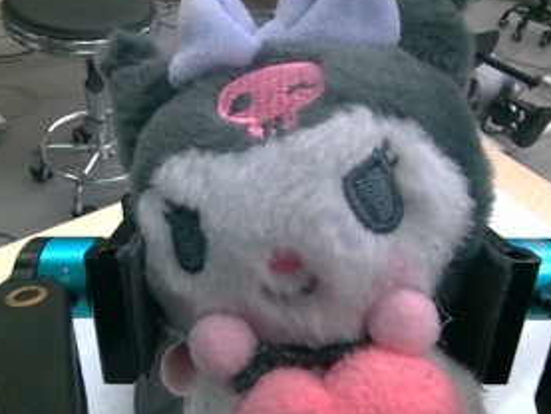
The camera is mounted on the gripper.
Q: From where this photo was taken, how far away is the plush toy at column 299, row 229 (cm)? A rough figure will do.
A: 7 cm.
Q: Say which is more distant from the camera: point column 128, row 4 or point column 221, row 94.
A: Point column 128, row 4.
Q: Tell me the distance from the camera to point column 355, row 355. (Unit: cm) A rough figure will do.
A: 7 cm.
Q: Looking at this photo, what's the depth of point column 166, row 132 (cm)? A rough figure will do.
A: 8 cm.
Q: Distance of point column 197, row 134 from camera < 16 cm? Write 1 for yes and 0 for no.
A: 1
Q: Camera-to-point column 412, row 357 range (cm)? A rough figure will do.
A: 7 cm.
